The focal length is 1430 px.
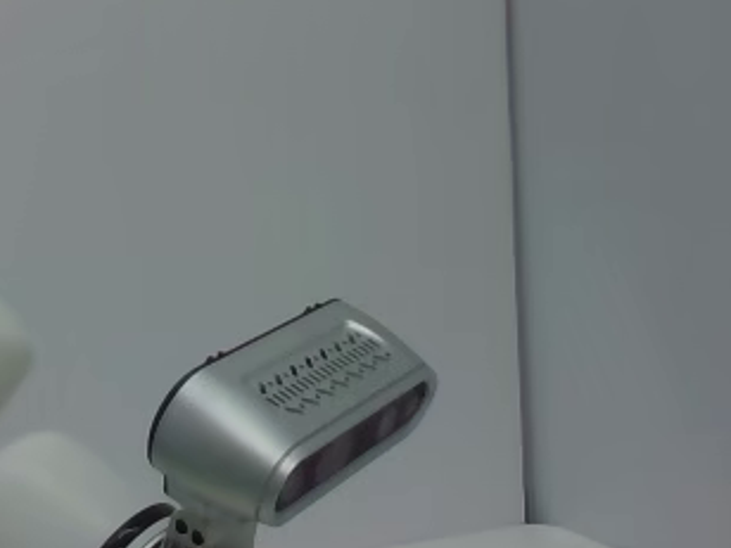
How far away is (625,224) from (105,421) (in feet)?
1.082

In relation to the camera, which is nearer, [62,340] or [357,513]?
[62,340]

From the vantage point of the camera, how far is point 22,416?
0.819m

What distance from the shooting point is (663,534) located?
34.60 inches

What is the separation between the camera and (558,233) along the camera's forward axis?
92.7 centimetres

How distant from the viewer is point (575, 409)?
3.072ft

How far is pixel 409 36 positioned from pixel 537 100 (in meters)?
0.093

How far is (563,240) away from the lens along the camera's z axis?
923 millimetres

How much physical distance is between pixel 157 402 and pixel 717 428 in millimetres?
322

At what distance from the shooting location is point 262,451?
40.8cm

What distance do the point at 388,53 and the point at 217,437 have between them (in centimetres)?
52.8

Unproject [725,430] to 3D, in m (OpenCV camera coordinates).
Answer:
(0.198, 0.086, 0.818)

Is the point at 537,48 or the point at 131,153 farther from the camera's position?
the point at 537,48

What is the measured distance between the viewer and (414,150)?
0.919 meters

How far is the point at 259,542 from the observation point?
2.938 ft

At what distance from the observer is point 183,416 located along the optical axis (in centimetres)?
41.7

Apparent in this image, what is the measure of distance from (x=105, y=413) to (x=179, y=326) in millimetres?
68

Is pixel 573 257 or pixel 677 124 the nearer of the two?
pixel 677 124

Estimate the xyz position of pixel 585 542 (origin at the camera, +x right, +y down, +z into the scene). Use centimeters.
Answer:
(13.9, 17.1, 94.0)

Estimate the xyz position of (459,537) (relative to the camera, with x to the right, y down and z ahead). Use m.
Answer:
(0.061, 0.173, 0.959)

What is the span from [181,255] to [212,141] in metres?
0.071
